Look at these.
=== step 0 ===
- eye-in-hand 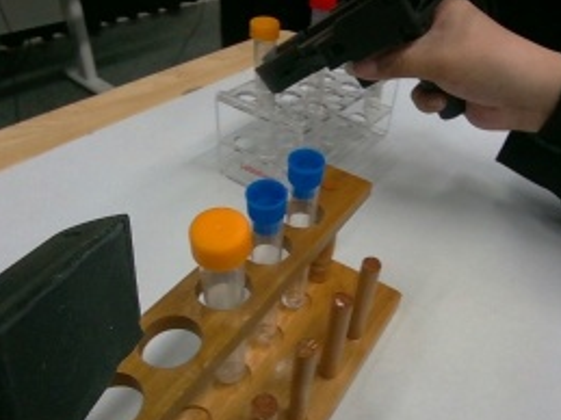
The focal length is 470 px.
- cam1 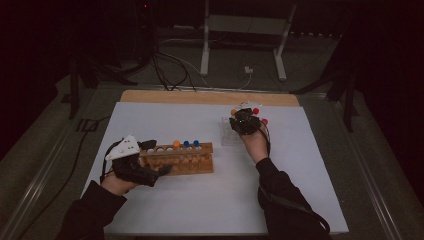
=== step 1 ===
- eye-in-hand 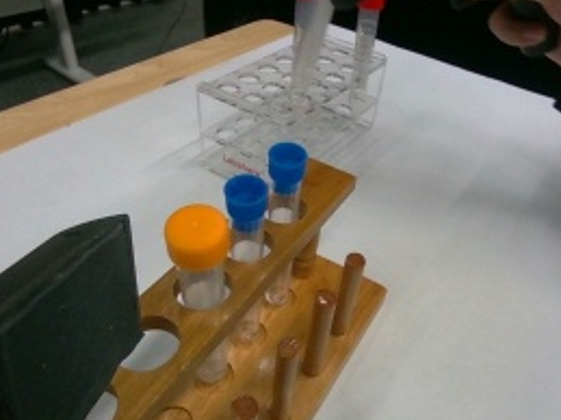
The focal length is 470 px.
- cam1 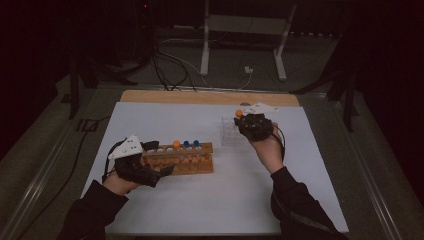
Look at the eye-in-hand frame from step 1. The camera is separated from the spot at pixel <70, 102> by 0.50 m.
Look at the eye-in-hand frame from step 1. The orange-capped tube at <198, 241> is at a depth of 0.15 m.
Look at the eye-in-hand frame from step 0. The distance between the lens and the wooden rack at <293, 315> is 0.27 m.
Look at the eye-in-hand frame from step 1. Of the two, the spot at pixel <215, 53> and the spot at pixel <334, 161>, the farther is the spot at pixel <215, 53>.
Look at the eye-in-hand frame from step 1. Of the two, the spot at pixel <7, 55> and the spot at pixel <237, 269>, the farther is the spot at pixel <7, 55>.
